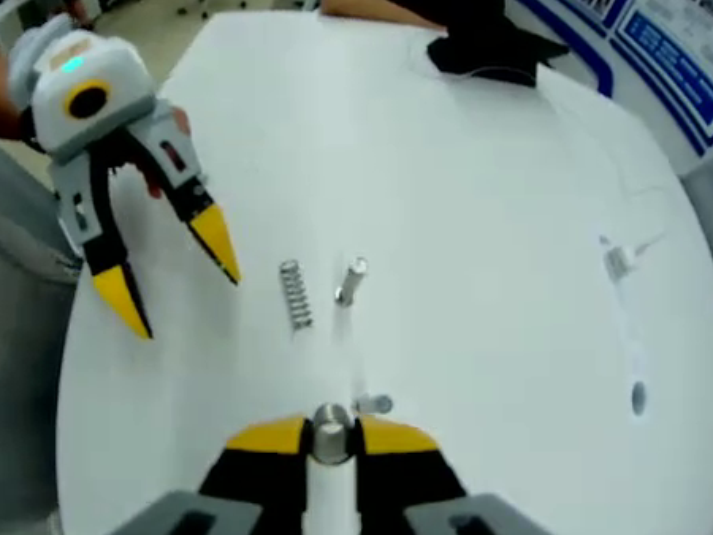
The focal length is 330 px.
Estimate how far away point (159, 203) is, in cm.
28.0
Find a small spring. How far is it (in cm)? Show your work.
Location: (290, 274)
Opposite edges: (287, 262), (303, 326)
Apparent size = √((303 − 287)² + (326 − 262)²) = 66 px
True size ≈ 5.1 cm
Distance from the camera = focal length × true size / apparent size = 330 × 5.1 / 66 = 25.5 cm
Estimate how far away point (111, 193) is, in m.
0.28
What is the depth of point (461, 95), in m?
0.42
